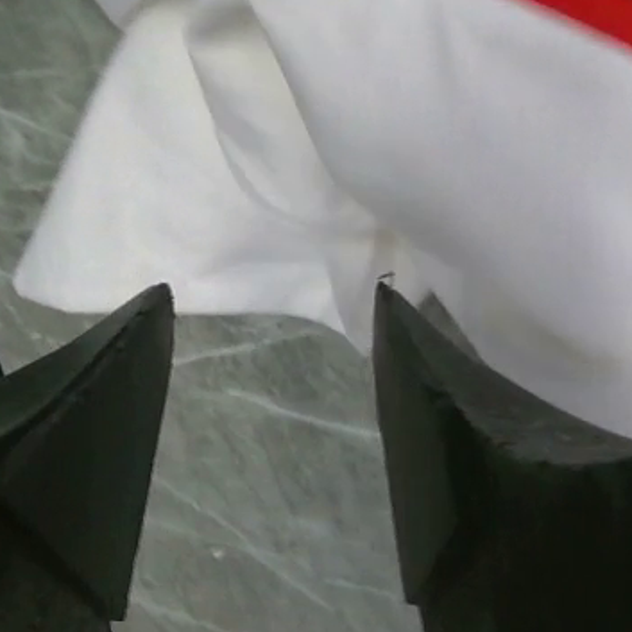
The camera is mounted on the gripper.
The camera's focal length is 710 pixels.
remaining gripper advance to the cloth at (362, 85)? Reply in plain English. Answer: About 1.0 in.
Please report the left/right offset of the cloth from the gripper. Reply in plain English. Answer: 0.7 in to the right.
